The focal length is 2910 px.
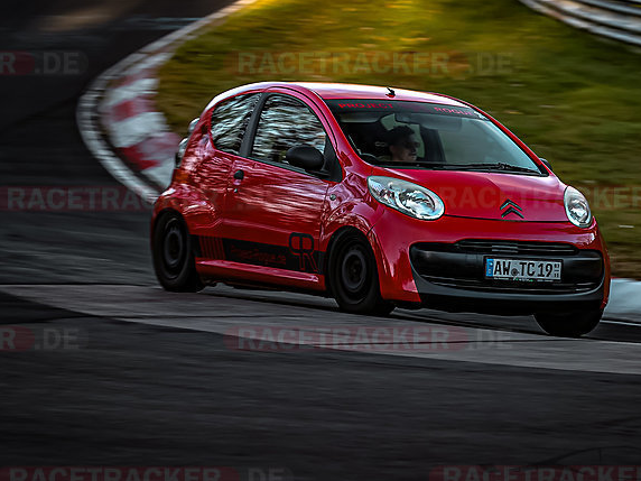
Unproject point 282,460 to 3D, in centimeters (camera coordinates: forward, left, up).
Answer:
(1007, 13, -76)

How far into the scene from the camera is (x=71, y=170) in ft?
97.0

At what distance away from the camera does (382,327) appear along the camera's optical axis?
666 inches

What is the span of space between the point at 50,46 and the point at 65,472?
3283 centimetres

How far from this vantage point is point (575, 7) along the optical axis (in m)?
40.9

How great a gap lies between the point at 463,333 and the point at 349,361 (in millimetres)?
2645

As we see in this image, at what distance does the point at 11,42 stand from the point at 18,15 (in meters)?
3.76

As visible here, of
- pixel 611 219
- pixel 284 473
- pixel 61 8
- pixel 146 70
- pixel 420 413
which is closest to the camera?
pixel 284 473

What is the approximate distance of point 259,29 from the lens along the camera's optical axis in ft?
142

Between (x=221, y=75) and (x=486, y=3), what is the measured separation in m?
8.72

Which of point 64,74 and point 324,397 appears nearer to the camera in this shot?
point 324,397

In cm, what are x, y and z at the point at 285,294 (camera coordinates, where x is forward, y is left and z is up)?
(2218, 27, -41)

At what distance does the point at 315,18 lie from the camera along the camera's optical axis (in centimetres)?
4474

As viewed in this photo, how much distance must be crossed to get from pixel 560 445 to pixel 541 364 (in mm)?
4044

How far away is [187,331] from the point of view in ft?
53.6

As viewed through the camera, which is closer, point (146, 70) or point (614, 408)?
point (614, 408)

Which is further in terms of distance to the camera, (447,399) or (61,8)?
(61,8)

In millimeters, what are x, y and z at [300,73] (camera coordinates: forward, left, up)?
(37998, 256, 2180)

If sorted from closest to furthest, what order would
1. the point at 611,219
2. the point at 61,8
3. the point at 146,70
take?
the point at 611,219, the point at 146,70, the point at 61,8

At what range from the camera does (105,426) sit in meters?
11.0

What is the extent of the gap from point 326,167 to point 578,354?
141 inches

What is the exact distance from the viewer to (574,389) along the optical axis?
524 inches

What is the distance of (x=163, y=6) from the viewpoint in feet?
160
